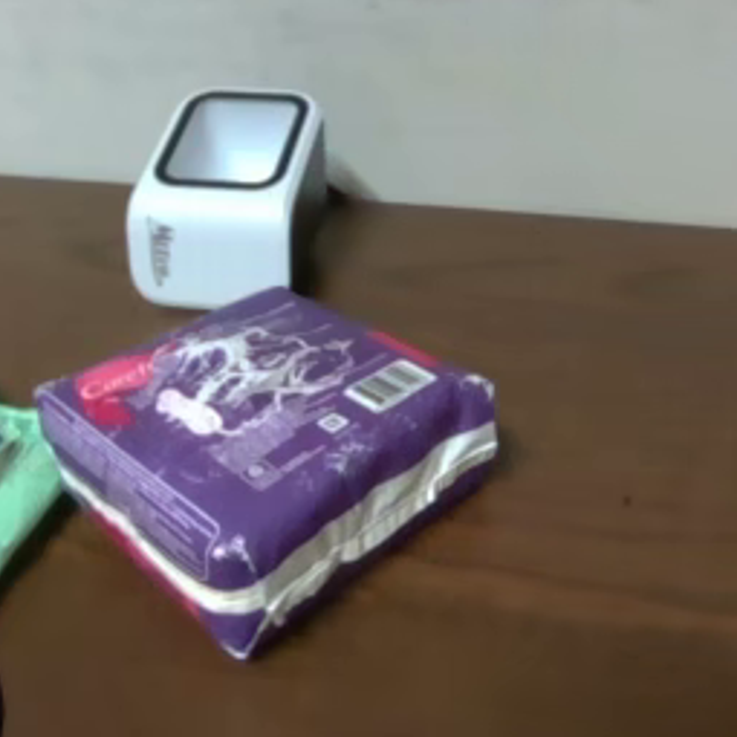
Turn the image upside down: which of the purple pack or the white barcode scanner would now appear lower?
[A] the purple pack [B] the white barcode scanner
[B] the white barcode scanner
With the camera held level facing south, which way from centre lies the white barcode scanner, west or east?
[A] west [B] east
[B] east
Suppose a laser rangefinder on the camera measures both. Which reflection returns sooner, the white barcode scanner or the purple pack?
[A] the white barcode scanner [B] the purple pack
[B] the purple pack
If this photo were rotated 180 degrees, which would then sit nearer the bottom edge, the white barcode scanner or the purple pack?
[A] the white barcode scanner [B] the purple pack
[A] the white barcode scanner
